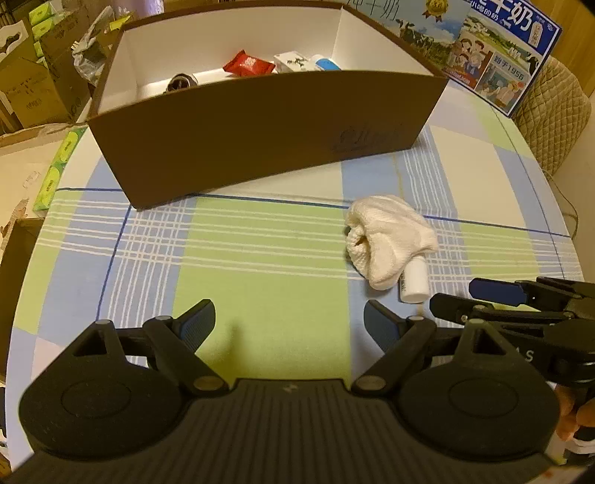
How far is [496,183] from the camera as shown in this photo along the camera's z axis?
33.3 centimetres

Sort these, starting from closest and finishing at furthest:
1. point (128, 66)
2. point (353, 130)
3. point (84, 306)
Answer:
1. point (84, 306)
2. point (353, 130)
3. point (128, 66)

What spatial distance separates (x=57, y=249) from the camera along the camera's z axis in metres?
0.219

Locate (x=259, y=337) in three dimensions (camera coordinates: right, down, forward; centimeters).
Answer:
(-2.5, 8.0, 21.0)

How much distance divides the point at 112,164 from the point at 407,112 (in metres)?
0.295

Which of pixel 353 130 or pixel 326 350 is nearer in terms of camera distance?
pixel 326 350

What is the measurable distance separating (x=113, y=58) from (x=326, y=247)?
31.1 cm

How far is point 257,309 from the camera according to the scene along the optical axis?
0.726 ft

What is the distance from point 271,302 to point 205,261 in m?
0.068

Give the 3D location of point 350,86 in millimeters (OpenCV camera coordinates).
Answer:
(51, -130, 210)

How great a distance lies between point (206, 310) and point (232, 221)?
0.141m

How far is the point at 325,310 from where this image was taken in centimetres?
22.7

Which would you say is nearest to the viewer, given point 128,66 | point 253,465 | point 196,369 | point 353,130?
point 253,465

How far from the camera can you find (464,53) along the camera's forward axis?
41.0cm

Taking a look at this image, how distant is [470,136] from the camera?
37.9cm

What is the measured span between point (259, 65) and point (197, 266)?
30.7 centimetres

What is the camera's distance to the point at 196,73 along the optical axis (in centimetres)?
36.9

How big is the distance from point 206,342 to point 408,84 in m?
0.297

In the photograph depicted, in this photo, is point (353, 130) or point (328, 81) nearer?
point (328, 81)

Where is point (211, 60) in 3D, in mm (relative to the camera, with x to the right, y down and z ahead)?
(-124, -276, 359)

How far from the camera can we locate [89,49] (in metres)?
0.606

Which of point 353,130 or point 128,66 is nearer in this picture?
point 353,130

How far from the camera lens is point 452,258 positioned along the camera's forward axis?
0.264 meters
